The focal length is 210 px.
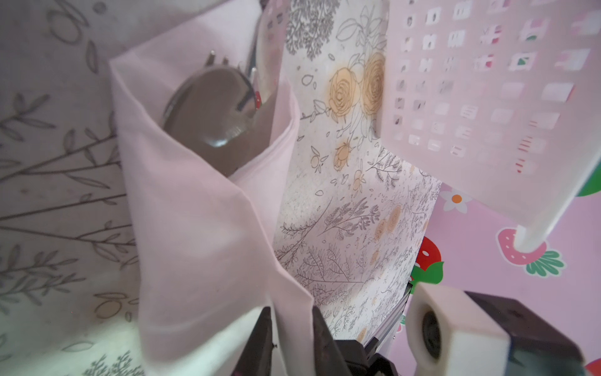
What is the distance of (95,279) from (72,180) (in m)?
0.03

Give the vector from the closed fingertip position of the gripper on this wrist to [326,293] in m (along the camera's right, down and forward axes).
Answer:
(0.035, 0.037, 0.112)

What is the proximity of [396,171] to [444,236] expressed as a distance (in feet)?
1.23

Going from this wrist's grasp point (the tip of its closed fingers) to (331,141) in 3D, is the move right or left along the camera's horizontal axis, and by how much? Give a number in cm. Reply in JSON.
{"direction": "right", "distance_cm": 2.7}

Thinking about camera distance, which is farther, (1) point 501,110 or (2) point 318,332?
(1) point 501,110

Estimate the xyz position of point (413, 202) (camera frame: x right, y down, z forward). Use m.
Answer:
(0.188, 0.008, 0.326)

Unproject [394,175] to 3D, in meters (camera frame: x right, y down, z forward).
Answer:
(0.117, -0.023, 0.239)

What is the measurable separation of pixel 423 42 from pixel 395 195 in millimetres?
170

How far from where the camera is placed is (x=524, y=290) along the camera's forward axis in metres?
0.41

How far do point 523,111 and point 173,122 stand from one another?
145mm

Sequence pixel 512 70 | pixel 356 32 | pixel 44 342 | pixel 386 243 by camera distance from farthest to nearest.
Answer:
pixel 386 243
pixel 356 32
pixel 512 70
pixel 44 342

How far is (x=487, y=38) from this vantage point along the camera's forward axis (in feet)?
0.31

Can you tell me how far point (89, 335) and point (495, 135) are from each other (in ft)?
0.63

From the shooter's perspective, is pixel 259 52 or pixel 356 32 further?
pixel 356 32

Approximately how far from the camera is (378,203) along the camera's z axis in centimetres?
22.9

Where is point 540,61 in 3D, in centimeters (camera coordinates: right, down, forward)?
(9.9, -5.1, 8.4)

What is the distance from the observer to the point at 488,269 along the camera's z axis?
0.45m

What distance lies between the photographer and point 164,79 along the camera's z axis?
0.226 ft

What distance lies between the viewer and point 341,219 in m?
0.18

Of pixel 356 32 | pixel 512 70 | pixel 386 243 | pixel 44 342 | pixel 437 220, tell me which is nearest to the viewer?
pixel 44 342

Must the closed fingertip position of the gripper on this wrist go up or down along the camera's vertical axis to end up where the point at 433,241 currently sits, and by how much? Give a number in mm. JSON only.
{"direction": "down", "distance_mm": 50}

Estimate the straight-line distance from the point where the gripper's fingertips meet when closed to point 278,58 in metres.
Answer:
0.11

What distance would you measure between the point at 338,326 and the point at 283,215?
0.643ft

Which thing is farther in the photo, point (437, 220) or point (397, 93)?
point (437, 220)

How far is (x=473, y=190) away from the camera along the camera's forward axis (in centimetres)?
12.3

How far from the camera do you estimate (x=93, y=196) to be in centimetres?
6.5

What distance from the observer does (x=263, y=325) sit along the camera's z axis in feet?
0.26
